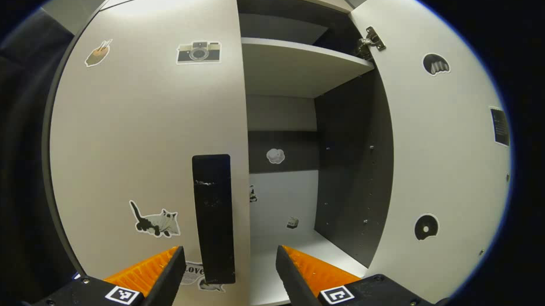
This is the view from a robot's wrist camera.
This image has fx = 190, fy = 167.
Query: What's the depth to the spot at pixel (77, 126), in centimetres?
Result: 12.5 cm, roughly.
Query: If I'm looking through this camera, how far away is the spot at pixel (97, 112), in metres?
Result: About 0.134 m from the camera.
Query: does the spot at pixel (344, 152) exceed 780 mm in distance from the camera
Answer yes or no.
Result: No
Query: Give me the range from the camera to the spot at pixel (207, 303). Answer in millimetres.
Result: It's roughly 162 mm from the lens.
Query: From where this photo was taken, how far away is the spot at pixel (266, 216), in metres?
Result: Roughly 0.456 m from the viewpoint.
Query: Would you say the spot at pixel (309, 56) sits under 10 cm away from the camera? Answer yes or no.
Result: No
